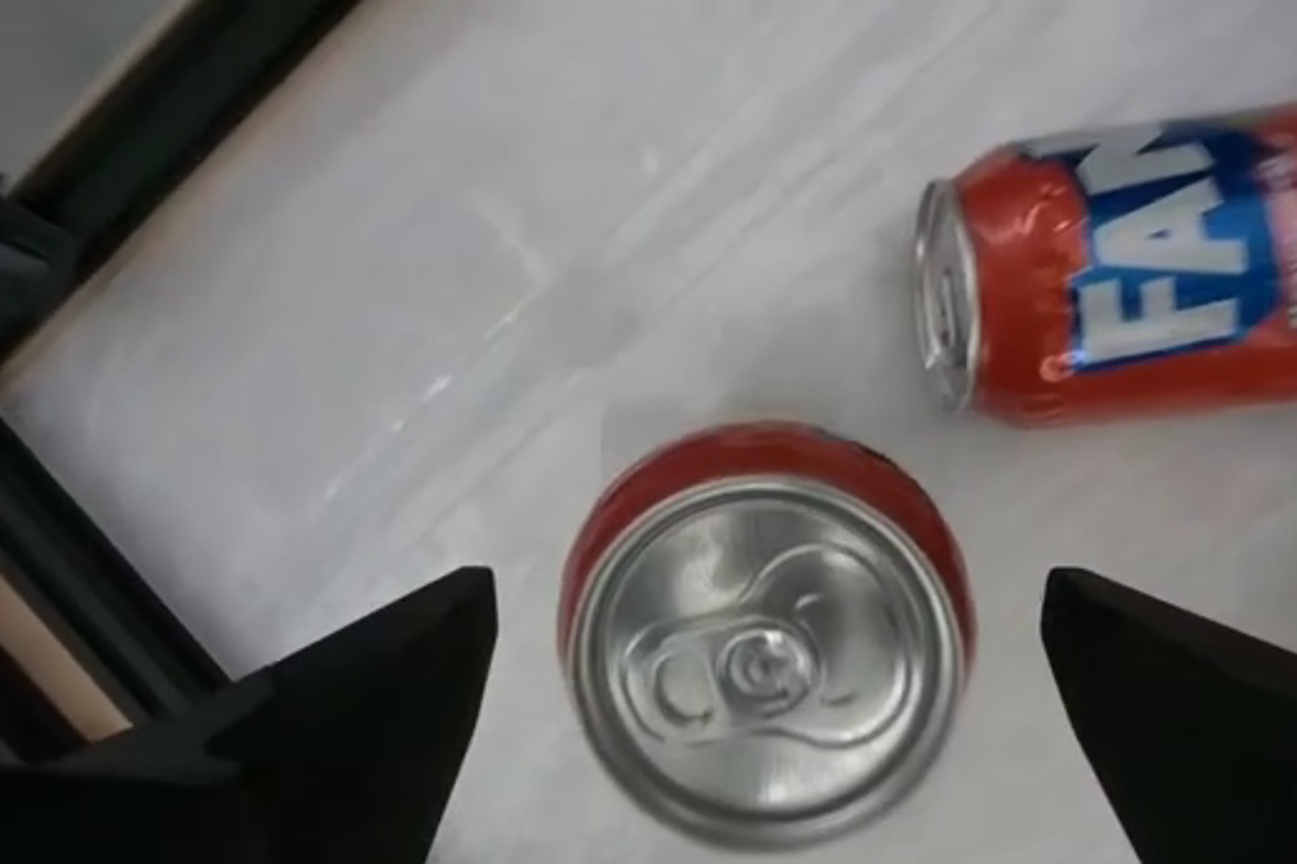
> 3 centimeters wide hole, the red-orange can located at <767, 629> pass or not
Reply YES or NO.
NO.
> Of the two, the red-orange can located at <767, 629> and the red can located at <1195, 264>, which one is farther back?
The red can.
